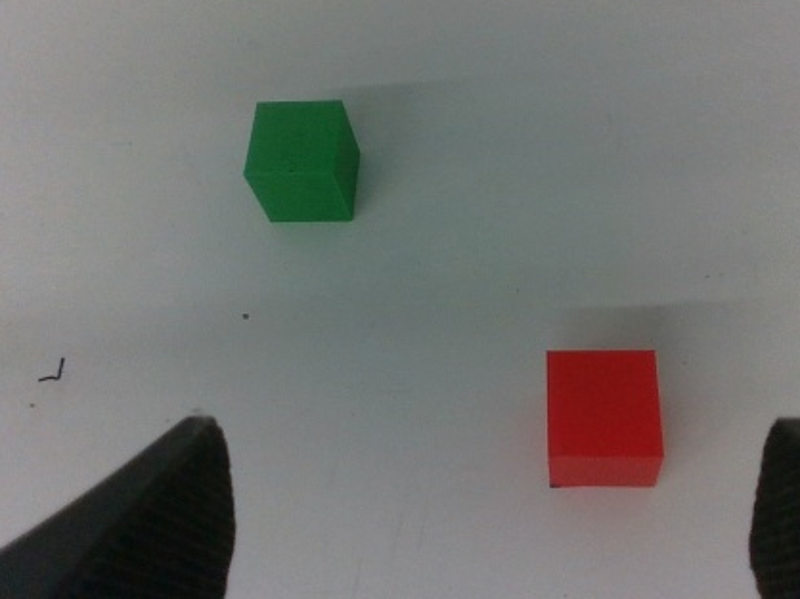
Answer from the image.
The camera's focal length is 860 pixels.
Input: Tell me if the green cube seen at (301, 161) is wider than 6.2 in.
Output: No
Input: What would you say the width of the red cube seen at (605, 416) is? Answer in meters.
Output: The red cube seen at (605, 416): about 0.048 m.
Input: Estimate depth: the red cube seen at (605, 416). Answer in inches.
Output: Around 14.7 in.
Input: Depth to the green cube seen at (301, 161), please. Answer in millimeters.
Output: Estimated at 458 mm.
